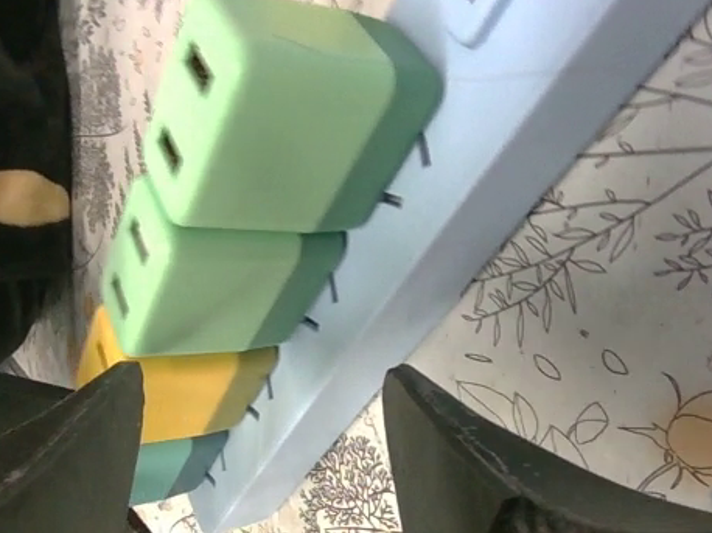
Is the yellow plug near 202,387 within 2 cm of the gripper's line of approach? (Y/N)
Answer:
N
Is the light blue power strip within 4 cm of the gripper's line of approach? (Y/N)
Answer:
N
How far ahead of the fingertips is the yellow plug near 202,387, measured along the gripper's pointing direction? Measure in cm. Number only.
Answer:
1.5
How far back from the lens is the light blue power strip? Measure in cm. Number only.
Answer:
10.9
